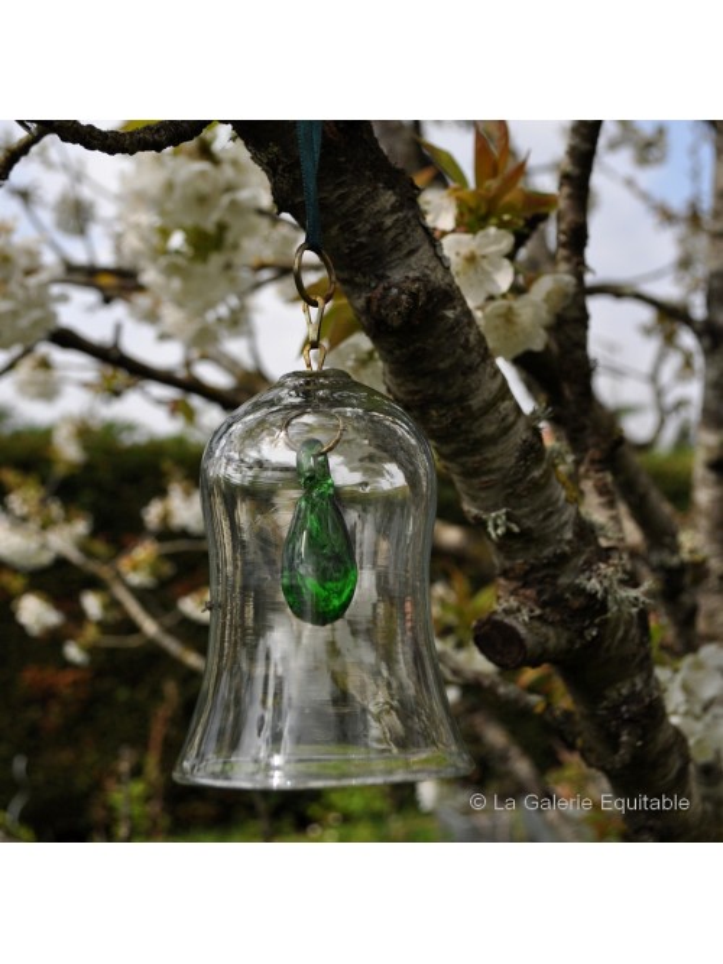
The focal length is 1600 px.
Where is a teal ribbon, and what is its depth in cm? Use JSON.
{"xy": [310, 177], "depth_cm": 41.1}
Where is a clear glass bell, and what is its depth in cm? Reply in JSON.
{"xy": [318, 596], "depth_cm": 40.3}
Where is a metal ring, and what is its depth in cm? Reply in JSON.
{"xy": [301, 281], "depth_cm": 42.8}
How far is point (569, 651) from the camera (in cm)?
52.7
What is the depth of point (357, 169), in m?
0.453
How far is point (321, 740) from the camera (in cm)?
39.8
